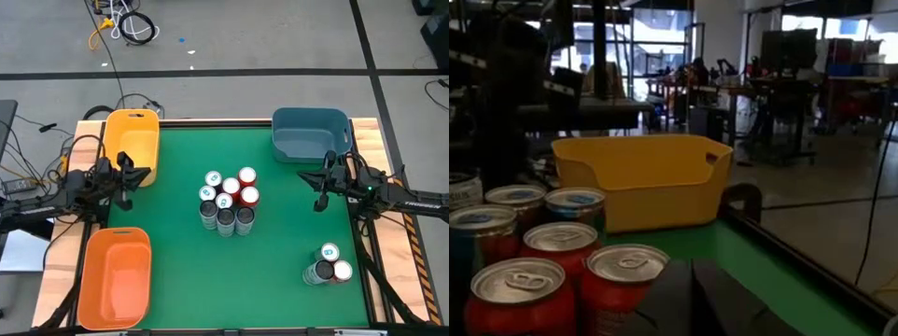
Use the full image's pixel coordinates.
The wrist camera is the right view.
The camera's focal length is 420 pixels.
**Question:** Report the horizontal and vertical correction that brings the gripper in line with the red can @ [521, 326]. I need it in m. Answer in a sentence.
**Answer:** Go 0.073 m left and 0.084 m down.

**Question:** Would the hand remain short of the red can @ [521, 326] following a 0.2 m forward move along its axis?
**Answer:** No.

